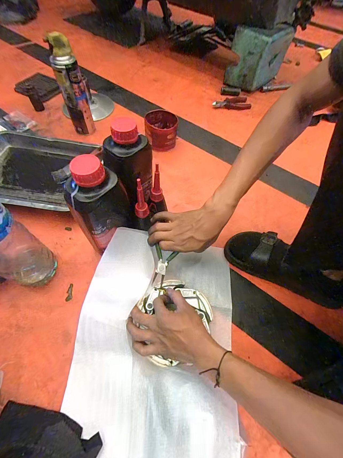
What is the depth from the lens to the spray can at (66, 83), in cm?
59.8
